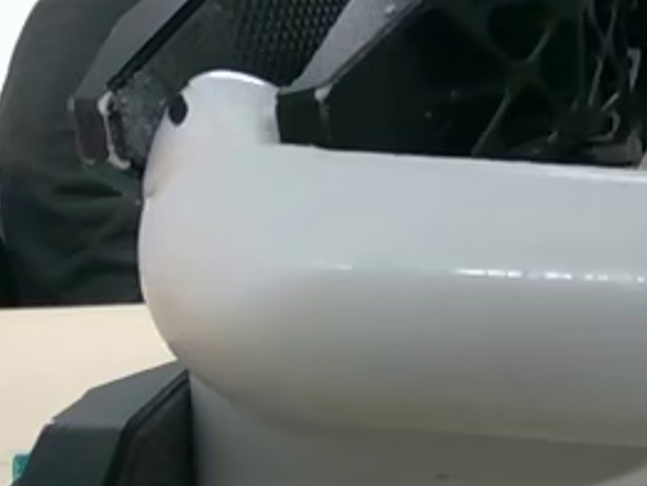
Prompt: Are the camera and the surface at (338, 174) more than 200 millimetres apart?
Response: no

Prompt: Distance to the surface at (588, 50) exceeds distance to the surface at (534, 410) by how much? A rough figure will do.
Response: around 53 millimetres

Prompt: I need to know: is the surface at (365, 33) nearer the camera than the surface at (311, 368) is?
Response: no

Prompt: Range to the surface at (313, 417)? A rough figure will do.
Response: around 80 millimetres

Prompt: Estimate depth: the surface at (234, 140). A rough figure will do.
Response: around 83 millimetres

